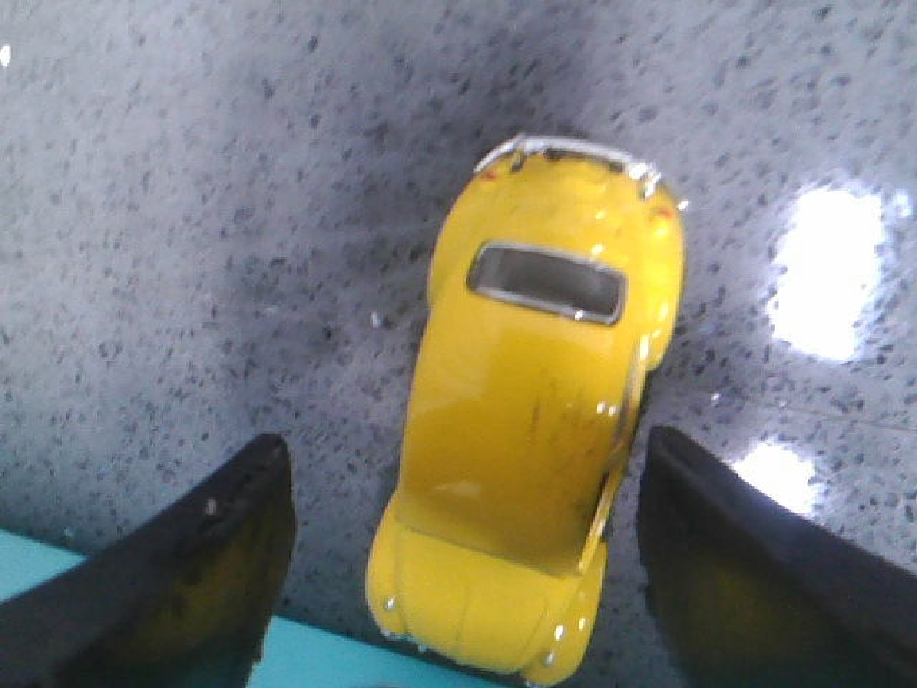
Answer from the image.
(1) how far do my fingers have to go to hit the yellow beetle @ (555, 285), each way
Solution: 1.5 cm right, 3.8 cm up and 0.5 cm forward.
